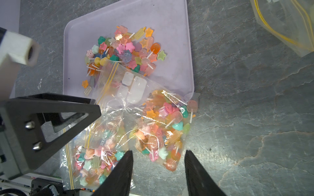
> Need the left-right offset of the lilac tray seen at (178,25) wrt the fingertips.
Right by 4.8 cm.
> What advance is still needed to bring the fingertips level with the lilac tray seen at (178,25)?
24.0 cm.
